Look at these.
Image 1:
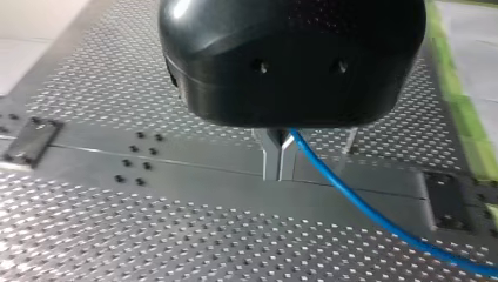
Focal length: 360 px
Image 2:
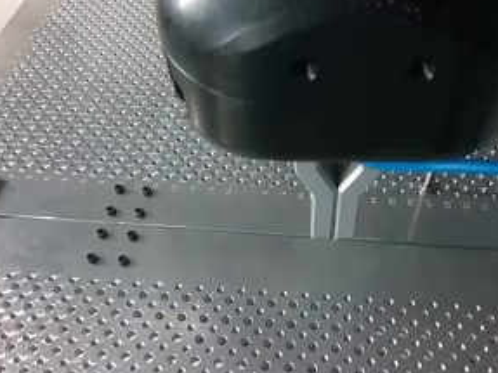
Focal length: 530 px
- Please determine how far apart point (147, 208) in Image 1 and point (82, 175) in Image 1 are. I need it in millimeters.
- 114 millimeters
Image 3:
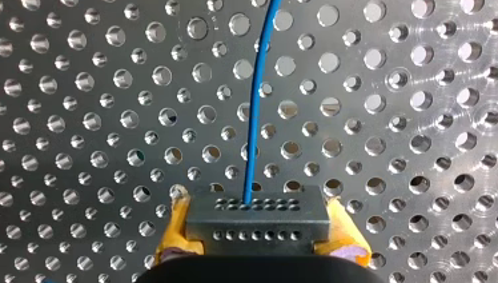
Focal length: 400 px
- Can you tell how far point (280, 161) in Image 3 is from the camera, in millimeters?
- 199 millimeters
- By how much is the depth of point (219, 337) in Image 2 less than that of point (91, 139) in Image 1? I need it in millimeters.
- 97 millimeters
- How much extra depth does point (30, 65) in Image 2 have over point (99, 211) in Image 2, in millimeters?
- 175 millimeters
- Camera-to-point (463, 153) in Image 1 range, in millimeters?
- 592 millimeters
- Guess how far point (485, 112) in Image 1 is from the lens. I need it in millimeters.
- 667 millimeters
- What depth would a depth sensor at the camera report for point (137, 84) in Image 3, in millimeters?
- 200 millimeters
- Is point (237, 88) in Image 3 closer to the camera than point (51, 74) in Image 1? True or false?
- True
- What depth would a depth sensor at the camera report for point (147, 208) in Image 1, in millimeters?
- 487 millimeters
